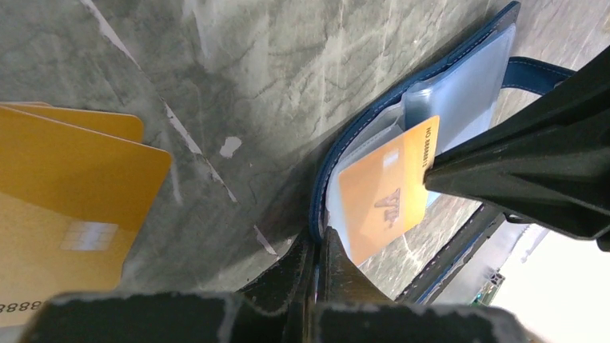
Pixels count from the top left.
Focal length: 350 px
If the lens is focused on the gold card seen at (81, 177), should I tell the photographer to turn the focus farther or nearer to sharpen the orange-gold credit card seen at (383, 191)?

Farther

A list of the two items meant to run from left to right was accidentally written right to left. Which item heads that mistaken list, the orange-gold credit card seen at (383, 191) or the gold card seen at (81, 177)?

The orange-gold credit card

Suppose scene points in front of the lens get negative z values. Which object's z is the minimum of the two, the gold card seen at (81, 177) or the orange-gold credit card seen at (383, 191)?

The orange-gold credit card

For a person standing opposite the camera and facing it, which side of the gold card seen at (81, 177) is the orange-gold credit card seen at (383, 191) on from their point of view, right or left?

Left

